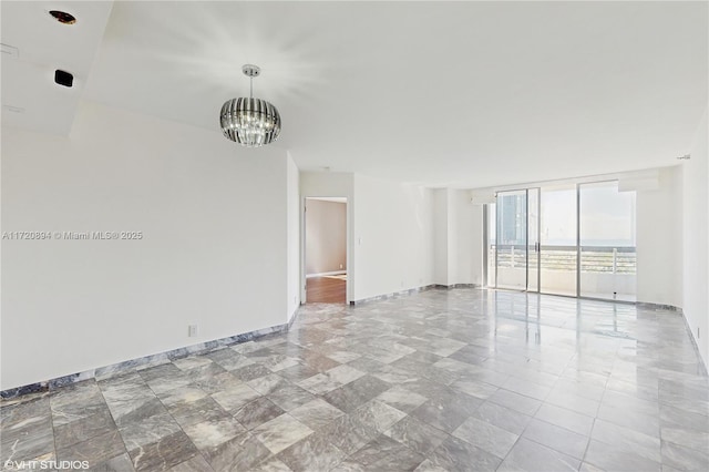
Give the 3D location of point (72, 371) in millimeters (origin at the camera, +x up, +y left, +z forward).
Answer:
(-1237, 2570, 2859)

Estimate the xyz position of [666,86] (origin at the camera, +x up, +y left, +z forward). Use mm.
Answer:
(1243, -2601, 2617)

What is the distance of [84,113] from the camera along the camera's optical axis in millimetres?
2943

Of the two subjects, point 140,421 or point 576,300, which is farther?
point 576,300

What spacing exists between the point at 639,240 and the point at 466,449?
6.30m

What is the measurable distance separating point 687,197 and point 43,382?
8.15 m

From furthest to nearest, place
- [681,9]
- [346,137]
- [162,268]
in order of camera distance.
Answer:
1. [346,137]
2. [162,268]
3. [681,9]

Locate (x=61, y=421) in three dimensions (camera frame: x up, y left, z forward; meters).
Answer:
(-1.35, 2.13, 2.28)

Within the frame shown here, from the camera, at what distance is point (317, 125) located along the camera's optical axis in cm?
355

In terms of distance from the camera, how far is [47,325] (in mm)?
2748

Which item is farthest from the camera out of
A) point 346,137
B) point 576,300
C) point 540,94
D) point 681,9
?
point 576,300

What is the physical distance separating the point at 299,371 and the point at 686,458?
2.84 meters

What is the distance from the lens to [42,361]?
2.73 m

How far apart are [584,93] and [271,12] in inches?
104

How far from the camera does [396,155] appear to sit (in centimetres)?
488

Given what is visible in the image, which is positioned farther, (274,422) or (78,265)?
(78,265)

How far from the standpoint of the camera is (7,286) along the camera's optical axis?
2.59m

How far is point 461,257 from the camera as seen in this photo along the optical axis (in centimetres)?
834

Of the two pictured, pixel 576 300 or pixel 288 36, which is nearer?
pixel 288 36

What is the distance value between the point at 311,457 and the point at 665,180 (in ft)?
24.3

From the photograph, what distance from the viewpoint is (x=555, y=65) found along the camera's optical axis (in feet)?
7.54

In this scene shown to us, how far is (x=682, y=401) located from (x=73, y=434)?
457 centimetres

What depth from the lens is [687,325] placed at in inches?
180
